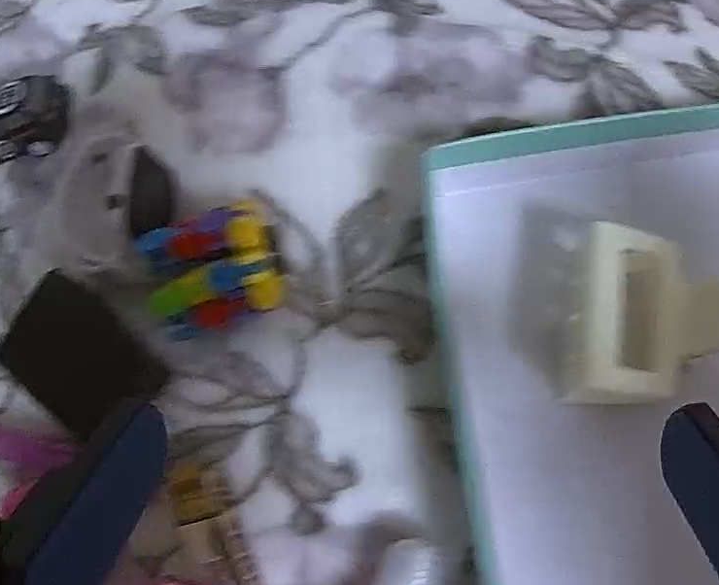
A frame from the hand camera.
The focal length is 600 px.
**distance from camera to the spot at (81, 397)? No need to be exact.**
roughly 18 cm

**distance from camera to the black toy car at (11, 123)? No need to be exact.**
roughly 22 cm

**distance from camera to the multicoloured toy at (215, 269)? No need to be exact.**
roughly 18 cm

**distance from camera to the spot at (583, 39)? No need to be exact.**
roughly 22 cm

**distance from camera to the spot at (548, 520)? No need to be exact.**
roughly 17 cm

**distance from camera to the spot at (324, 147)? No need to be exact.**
roughly 22 cm

